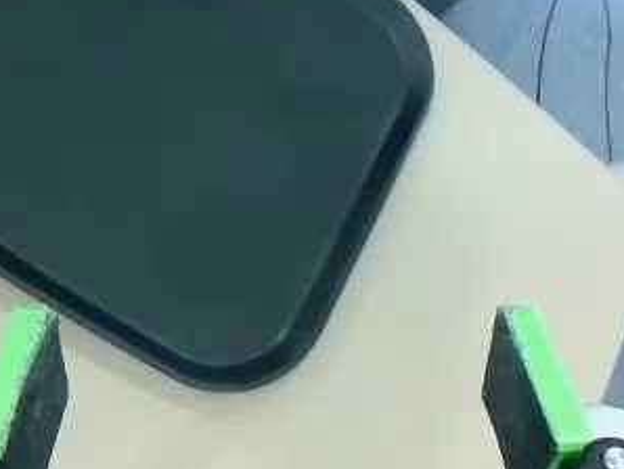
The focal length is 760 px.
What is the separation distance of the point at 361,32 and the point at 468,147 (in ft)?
0.34

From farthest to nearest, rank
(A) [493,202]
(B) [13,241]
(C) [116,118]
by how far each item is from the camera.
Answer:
1. (A) [493,202]
2. (C) [116,118]
3. (B) [13,241]

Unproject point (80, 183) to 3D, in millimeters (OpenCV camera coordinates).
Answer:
(-119, -25, 378)

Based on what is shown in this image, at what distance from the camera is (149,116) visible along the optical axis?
0.40 m

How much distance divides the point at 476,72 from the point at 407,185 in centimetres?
10.0

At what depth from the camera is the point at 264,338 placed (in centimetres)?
41.1

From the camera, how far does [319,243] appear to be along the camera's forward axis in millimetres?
431

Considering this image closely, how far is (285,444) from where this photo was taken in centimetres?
41.3

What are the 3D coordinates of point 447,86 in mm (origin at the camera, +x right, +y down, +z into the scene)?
(89, -96, 487)

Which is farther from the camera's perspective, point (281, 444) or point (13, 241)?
point (281, 444)

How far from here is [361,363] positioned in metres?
0.44

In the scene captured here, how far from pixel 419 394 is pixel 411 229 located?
0.10 m

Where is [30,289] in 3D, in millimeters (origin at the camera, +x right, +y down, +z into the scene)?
(-136, 29, 349)

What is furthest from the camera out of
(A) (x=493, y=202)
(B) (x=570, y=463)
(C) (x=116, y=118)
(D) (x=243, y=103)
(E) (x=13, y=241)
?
(A) (x=493, y=202)

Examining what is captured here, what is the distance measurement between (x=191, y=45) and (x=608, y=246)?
0.33 meters

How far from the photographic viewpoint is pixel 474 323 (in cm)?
47.4

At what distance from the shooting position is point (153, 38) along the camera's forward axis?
40.3cm

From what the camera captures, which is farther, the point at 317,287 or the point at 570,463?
the point at 317,287

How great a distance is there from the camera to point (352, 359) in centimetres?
43.6

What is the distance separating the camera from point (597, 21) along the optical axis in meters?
1.80

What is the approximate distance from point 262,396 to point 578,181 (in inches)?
11.03

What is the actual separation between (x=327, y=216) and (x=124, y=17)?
16.1cm
